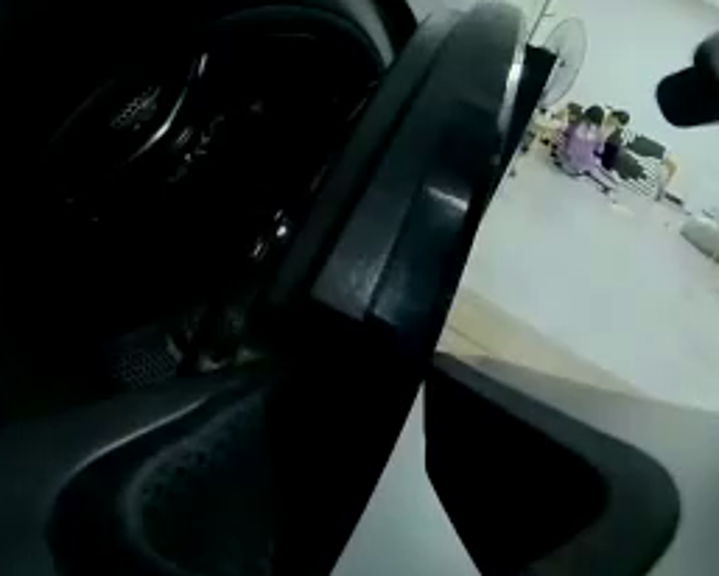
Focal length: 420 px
**Question:** what is distance between the point at <544, 62> and the point at <692, 12>
A) 703 cm
B) 129 cm
C) 400 cm
D) 227 cm
**Answer:** C) 400 cm

**Question:** what is distance between the point at <630, 90> and the point at <563, 185>
A) 138 cm
B) 204 cm
C) 94 cm
**Answer:** B) 204 cm

**Question:** what is distance between the point at <339, 26> and the point at <622, 85>
A) 256 cm
B) 560 cm
C) 1226 cm
**Answer:** B) 560 cm

**Question:** Along the optical axis, what's the offset from the point at <563, 185> to the point at <622, 85>?
A) 60 cm
B) 29 cm
**Answer:** A) 60 cm

**Question:** Between the point at <583, 208> and the point at <339, 26>, which is further from where the shot was taken?
A) the point at <339, 26>
B) the point at <583, 208>
**Answer:** B) the point at <583, 208>

